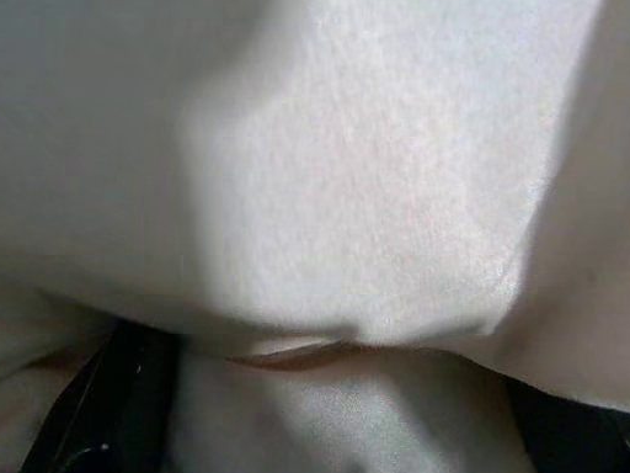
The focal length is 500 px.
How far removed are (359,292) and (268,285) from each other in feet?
0.042

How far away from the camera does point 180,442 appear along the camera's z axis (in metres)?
0.083

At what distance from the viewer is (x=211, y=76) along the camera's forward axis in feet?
0.186

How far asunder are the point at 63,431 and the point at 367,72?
0.061 metres

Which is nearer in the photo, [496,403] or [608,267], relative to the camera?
[608,267]

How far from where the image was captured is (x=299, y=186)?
0.189ft

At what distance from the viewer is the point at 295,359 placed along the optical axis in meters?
0.088

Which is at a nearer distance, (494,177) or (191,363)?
(494,177)

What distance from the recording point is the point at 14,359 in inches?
3.26

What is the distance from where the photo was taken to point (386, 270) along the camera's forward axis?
0.065 meters

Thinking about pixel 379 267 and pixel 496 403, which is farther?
pixel 496 403

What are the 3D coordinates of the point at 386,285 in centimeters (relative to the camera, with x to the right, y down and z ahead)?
(1.0, 0.6, 6.7)

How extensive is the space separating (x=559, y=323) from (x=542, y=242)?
0.039ft

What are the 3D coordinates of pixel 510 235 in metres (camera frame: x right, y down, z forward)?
(0.026, 0.000, 0.067)

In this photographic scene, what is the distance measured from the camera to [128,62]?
5.9 centimetres

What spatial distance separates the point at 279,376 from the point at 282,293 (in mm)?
28

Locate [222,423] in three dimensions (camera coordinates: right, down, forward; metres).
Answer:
(-0.016, 0.031, 0.083)

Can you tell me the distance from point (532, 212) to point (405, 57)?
0.091 feet

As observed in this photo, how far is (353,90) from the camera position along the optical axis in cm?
5.5

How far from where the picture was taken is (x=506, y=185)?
64 millimetres
